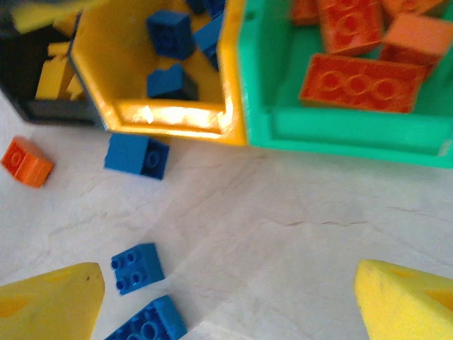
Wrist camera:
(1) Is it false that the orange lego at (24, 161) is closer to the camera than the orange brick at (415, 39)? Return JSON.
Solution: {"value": "yes"}
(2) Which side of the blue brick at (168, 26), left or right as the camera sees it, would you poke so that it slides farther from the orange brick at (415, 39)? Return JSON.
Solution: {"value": "right"}
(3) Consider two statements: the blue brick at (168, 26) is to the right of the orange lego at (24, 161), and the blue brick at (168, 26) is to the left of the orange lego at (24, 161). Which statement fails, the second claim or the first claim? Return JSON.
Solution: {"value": "the second claim"}
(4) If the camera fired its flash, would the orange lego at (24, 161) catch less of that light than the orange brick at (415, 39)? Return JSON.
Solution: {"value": "yes"}
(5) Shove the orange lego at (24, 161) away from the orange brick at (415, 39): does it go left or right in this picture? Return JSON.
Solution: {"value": "left"}
